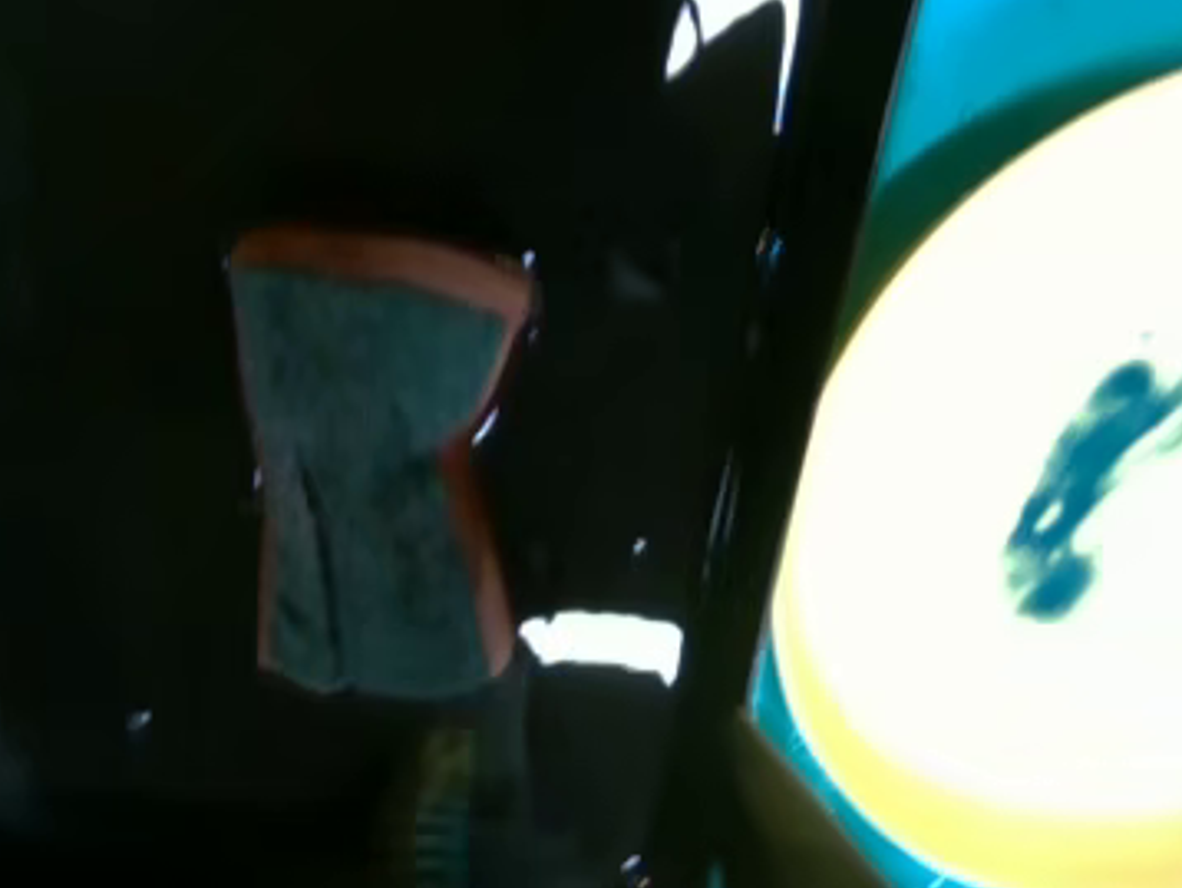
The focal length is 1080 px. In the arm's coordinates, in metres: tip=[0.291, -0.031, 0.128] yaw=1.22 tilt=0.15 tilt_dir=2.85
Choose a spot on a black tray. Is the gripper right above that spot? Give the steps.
Black tray: at (51, 275)
Where the gripper would land: (582, 344)
Gap right in the image ~ -0.109 m
Gap up in the image ~ 0.013 m
Image right, in the arm's axes = (cos(yaw), sin(yaw)) = (cos(1.22), sin(1.22)) = (0.344, 0.939)
Image up, in the arm's axes = (-sin(yaw), cos(yaw)) = (-0.939, 0.344)
Move = gap right * image right + gap up * image up = -0.109 * (0.344, 0.939) + 0.013 * (-0.939, 0.344) = (-0.050, -0.098) m
Target = tip + move = (0.291, -0.031) + (-0.050, -0.098) = (0.241, -0.129) m
Length of the move = sqrt((-0.050)**2 + (-0.098)**2) = 0.110 m
Lined up (within 0.02 m)? 0.110 >= 0.02, so no
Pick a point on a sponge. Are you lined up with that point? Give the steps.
Sponge: at (381, 513)
Where the gripper would land: (582, 344)
Gap right in the image ~ -0.039 m
Gap up in the image ~ -0.028 m
Image right, in the arm's axes = (cos(yaw), sin(yaw)) = (cos(1.22), sin(1.22)) = (0.344, 0.939)
Image up, in the arm's axes = (-sin(yaw), cos(yaw)) = (-0.939, 0.344)
Move = gap right * image right + gap up * image up = -0.039 * (0.344, 0.939) + (-0.028) * (-0.939, 0.344) = (0.013, -0.046) m
Target = tip + move = (0.291, -0.031) + (0.013, -0.046) = (0.304, -0.077) m
Length of the move = sqrt(0.013**2 + (-0.046)**2) = 0.048 m
Lined up (within 0.02 m)? 0.048 >= 0.02, so no
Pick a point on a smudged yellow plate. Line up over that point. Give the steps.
Smudged yellow plate: at (1170, 444)
Where the gripper would land: (582, 344)
Gap right in the image ~ 0.124 m
Gap up in the image ~ -0.019 m
Image right, in the arm's axes = (cos(yaw), sin(yaw)) = (cos(1.22), sin(1.22)) = (0.344, 0.939)
Image up, in the arm's axes = (-sin(yaw), cos(yaw)) = (-0.939, 0.344)
Move = gap right * image right + gap up * image up = 0.124 * (0.344, 0.939) + (-0.019) * (-0.939, 0.344) = (0.060, 0.110) m
Target = tip + move = (0.291, -0.031) + (0.060, 0.110) = (0.351, 0.079) m
Length of the move = sqrt(0.060**2 + 0.110**2) = 0.125 m
Lined up to begin with (within 0.02 m)? 0.125 >= 0.02, so no
